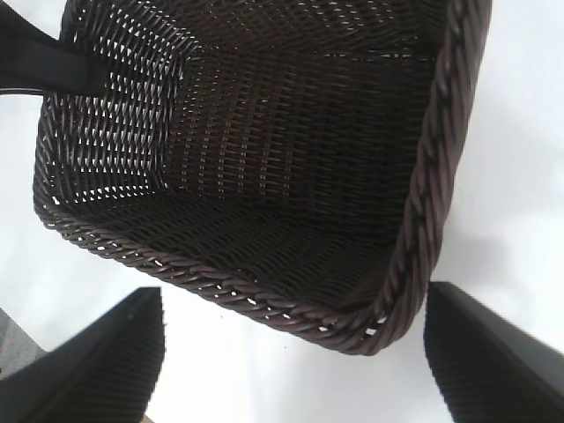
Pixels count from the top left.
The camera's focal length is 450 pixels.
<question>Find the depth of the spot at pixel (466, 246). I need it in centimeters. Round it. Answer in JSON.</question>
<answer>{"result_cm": 25}</answer>
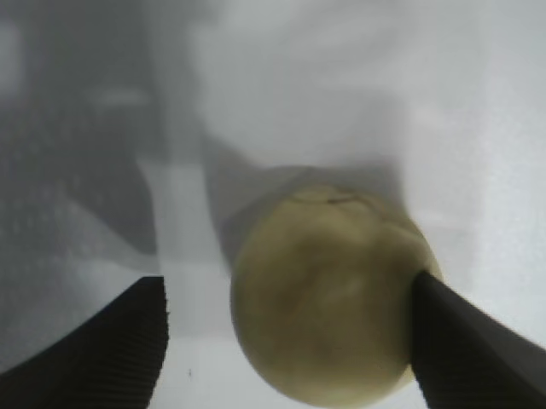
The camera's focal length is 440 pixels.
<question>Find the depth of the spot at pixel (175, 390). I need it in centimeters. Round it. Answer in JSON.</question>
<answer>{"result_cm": 16}</answer>
